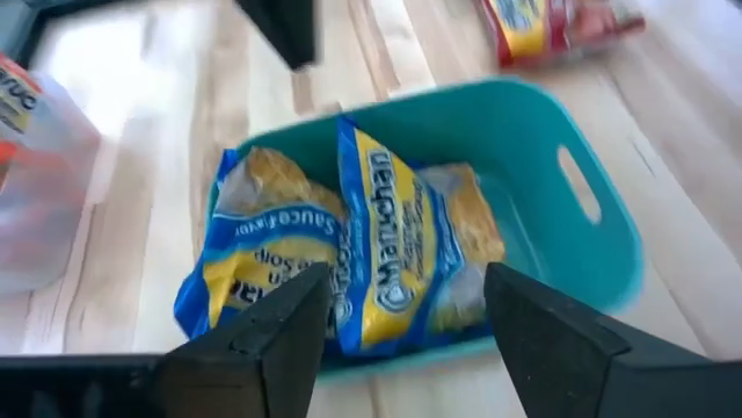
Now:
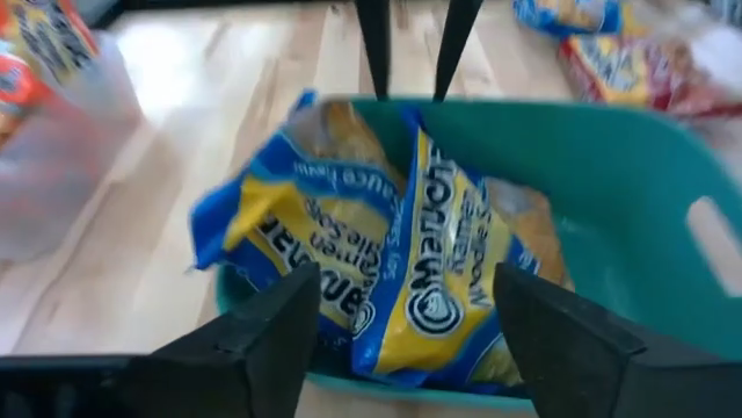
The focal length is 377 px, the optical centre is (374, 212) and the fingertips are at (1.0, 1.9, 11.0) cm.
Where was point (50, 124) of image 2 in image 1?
[24, 172]
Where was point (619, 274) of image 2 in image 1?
[527, 213]
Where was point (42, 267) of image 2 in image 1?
[59, 288]
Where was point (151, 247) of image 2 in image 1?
[143, 254]
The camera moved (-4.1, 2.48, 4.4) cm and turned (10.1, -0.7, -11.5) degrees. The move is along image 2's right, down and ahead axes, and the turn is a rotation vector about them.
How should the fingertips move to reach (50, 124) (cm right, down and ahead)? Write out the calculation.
Same point in image 1: (24, 172)
Lens distortion: small
With the camera's turn undone = (24, 172) rotated by (-10.1, 0.7, 11.5) degrees = (47, 172)
Disparity in y = 172 - 124 = 48 px
Pixels from centre = 172 - 212 = -40 px
Depth = (focal length * move down - pixels from centre * move ahead) / disparity = (377 * 2.48 - (-40) * 4.4) / 48 = (934.96 - (-176)) / 48 = 1110.96 / 48 = 23.1 cm
Right of the camera ≈ -20.2 cm
Down from the camera ≈ -5.5 cm
Offset = (right, down, depth) - fingertips = (-20.2, -5.5, 23.1) - (1.0, 1.9, 11.0) = (-21.2, -7.4, 12.1) cm
Is that point where the fingertips would close? no
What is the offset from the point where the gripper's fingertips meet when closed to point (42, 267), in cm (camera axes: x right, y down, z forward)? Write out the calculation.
Same point in image 1: (59, 288)
Lens distortion: small
With the camera's turn undone = (59, 288) rotated by (-10.1, 0.7, 11.5) degrees = (40, 291)
Disparity in y = 291 - 267 = 24 px
Pixels from centre = 291 - 212 = 79 px
Depth = (focal length * move down - pixels from centre * move ahead) / disparity = (377 * 2.48 - 79 * 4.4) / 24 = (934.96 - 347.6) / 24 = 587.36 / 24 = 24.5 cm
Right of the camera ≈ -21.9 cm
Down from the camera ≈ 3.6 cm
Offset = (right, down, depth) - fingertips = (-21.9, 3.6, 24.5) - (1.0, 1.9, 11.0) = (-22.9, 1.7, 13.5) cm
Is that point where the fingertips would close? no
